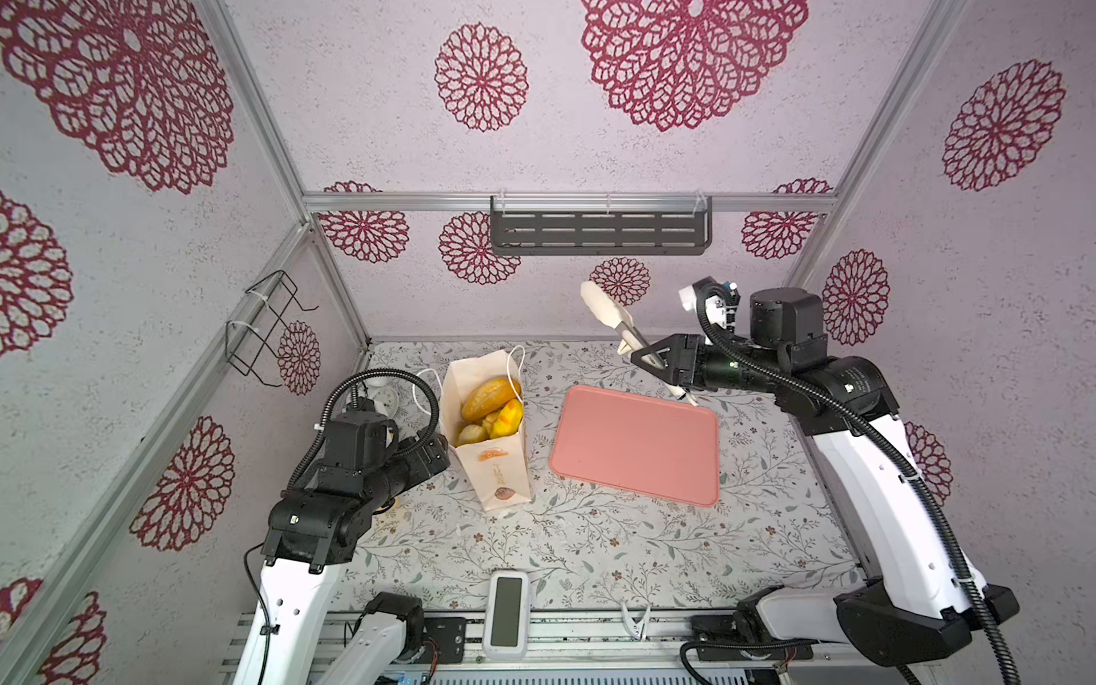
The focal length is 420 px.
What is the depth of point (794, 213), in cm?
99.5
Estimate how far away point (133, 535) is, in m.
0.582
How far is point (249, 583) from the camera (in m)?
0.397
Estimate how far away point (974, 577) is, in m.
0.384
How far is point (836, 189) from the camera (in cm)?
93.7
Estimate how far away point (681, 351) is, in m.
0.538
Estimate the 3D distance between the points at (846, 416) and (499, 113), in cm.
78.7
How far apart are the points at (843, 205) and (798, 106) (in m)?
0.252
